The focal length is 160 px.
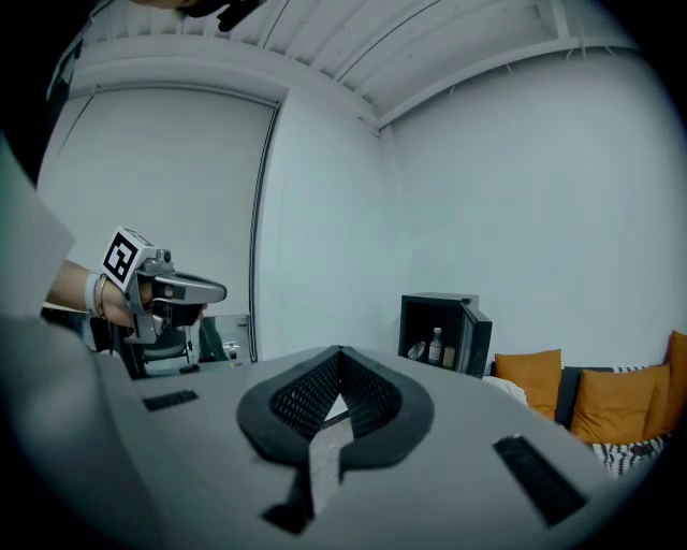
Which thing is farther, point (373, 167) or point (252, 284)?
point (373, 167)

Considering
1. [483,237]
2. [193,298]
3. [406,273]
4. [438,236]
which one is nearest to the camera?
[193,298]

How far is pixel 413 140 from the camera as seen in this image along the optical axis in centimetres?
117.6

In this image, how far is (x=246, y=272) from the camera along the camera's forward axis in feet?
2.970

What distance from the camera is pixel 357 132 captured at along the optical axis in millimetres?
1249

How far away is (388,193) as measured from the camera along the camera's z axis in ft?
4.543

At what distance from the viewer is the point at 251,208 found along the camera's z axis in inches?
36.40

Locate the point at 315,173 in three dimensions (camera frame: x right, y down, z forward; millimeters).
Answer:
(-192, -647, 976)

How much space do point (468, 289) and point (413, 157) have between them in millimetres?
1176

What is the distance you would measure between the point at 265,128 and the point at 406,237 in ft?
4.704

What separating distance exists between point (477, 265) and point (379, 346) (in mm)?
981

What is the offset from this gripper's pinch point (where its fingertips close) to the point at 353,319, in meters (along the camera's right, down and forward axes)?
(0.077, 0.301, 1.034)

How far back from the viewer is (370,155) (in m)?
1.332

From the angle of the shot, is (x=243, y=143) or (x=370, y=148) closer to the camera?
(x=243, y=143)

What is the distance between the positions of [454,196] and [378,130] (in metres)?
1.177

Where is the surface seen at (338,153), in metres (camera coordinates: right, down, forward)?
(-0.041, -0.918, 1.103)

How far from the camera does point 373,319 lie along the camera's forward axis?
1.263m

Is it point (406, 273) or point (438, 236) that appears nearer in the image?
point (438, 236)

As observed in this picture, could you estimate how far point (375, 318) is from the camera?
1.277 m

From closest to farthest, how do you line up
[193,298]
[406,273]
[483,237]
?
[193,298]
[483,237]
[406,273]

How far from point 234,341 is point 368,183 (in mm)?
1717

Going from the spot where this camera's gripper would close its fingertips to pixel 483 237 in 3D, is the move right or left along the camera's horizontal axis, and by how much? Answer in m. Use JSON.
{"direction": "right", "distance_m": 0.890}

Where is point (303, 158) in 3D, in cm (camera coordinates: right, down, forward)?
(-26.7, -73.7, 92.4)

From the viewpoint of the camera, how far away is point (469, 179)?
2.841ft

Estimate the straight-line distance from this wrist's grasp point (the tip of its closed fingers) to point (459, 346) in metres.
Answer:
0.804

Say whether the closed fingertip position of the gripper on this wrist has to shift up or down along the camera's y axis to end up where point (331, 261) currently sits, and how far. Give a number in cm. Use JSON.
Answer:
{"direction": "up", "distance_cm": 11.2}

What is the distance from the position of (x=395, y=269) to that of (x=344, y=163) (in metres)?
0.939
